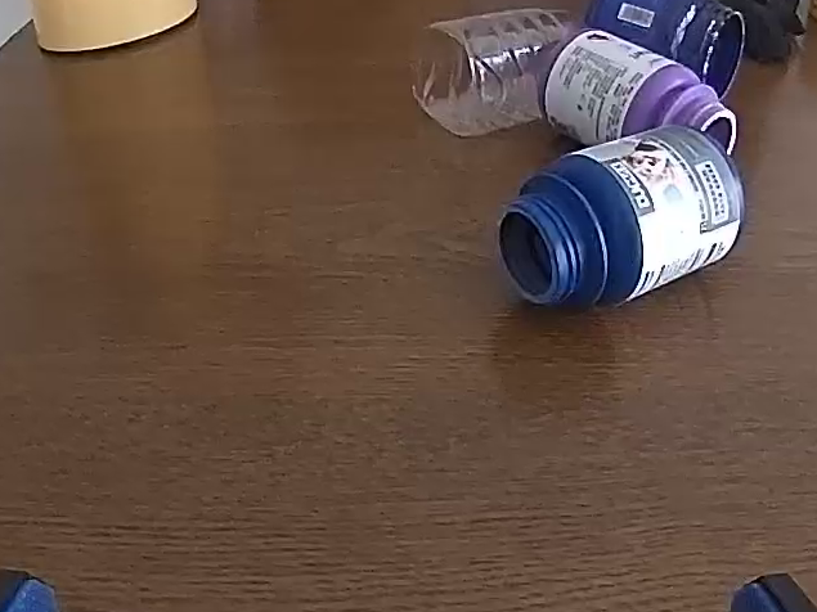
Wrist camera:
The answer for where the purple jar at (606, 85) is vertically in the image relative to the blue jar at (622, 217) is up.
Centring the purple jar at (606, 85) horizontally in the photo means moving it to the left.
In order to be centred horizontally, the blue jar at (622, 217) would have to be shifted to the left.
